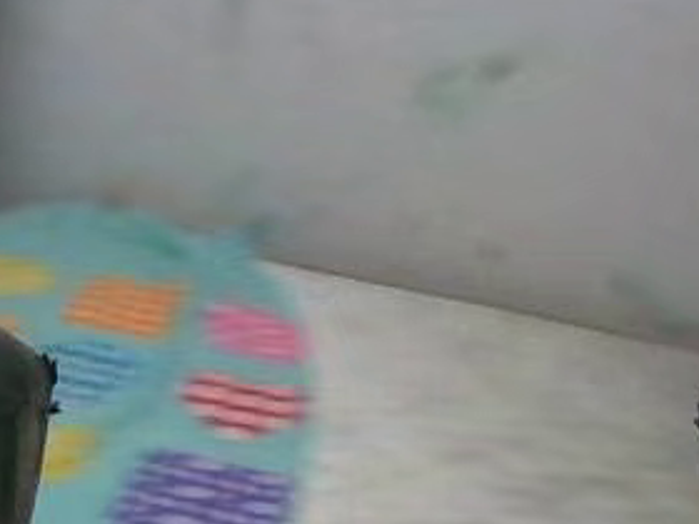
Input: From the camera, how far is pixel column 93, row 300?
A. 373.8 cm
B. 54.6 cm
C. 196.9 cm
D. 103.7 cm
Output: D.
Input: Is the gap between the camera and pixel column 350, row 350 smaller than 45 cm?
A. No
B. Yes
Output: A.
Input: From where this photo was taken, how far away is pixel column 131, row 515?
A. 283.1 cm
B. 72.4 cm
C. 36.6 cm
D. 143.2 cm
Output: B.
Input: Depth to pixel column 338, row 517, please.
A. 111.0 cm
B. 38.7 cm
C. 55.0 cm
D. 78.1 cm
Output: D.
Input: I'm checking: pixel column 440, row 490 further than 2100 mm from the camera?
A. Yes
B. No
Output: B.
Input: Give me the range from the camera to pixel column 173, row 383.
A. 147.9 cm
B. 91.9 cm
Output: B.
